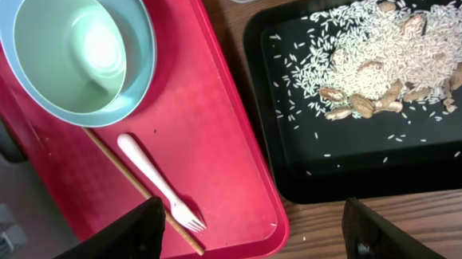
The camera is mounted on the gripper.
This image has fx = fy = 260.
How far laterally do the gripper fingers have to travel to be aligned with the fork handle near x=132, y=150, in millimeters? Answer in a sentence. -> I need to move sideways to line up with the fork handle, and the move is 146 mm left.
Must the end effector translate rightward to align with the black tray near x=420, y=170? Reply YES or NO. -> YES
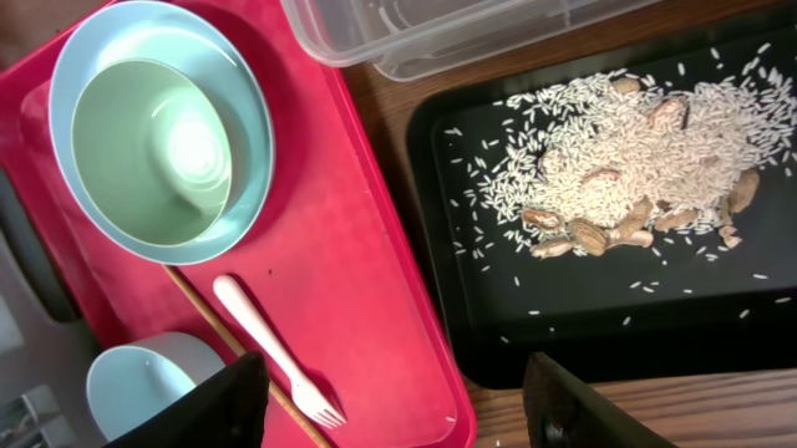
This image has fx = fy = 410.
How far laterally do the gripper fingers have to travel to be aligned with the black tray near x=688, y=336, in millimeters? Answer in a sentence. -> I need to move sideways to line up with the black tray, and the move is 187 mm right.
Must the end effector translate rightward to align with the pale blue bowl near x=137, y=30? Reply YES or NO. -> NO
